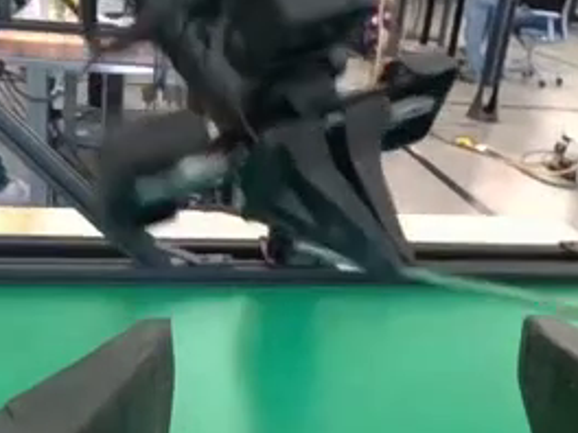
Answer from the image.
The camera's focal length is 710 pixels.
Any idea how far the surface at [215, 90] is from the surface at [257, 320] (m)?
approx. 0.344 m
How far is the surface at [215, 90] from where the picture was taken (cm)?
approx. 33.0 cm
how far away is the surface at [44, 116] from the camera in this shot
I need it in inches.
approx. 73.9 in
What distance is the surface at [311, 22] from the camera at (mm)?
approx. 295 mm
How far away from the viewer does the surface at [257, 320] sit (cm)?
approx. 63.8 cm
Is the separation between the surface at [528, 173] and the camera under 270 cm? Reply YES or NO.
NO
